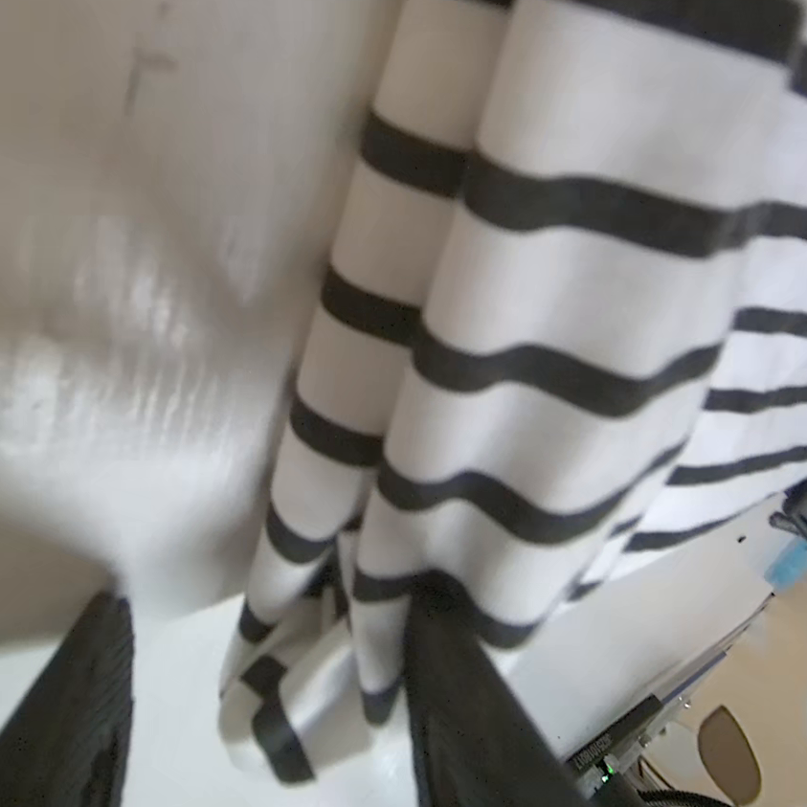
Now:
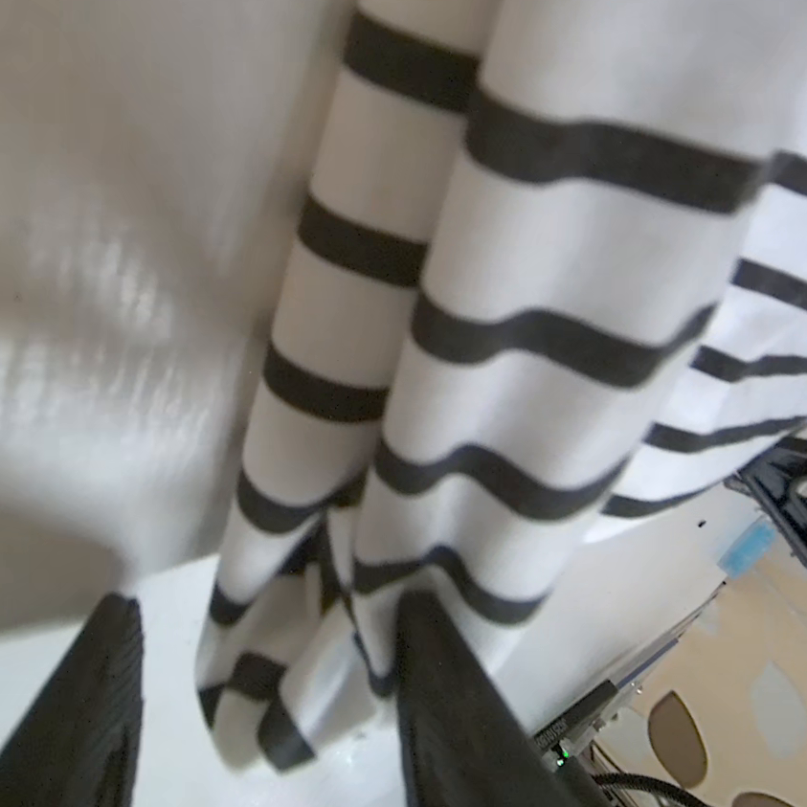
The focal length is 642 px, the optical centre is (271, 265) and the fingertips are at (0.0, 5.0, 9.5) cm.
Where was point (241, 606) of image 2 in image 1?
[267, 626]
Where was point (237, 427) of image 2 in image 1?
[267, 470]
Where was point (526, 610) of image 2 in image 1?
[523, 633]
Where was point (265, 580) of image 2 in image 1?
[288, 602]
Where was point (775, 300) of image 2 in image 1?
[786, 335]
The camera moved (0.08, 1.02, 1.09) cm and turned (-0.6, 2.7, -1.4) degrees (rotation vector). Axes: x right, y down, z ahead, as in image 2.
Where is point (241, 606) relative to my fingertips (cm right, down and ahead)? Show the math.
In image 1: (267, 626)
Lens distortion: small, but non-square pixels can throw off triangulation
Estimated depth ~ 9.3 cm
Right of the camera ~ -0.4 cm
Down from the camera ~ 4.6 cm
Offset = (right, down, depth) - fingertips = (-0.4, 4.6, 9.3) - (0.0, 5.0, 9.5) = (-0.4, -0.4, -0.2) cm
Between the fingers? yes
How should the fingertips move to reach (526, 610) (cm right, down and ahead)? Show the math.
In image 1: (523, 633)
Lens distortion: small, but non-square pixels can throw off triangulation
Estimated depth ~ 8.6 cm
Right of the camera ~ 3.4 cm
Down from the camera ~ 4.3 cm
Offset = (right, down, depth) - fingertips = (3.4, 4.3, 8.6) - (0.0, 5.0, 9.5) = (3.4, -0.7, -0.9) cm
Between the fingers? maybe
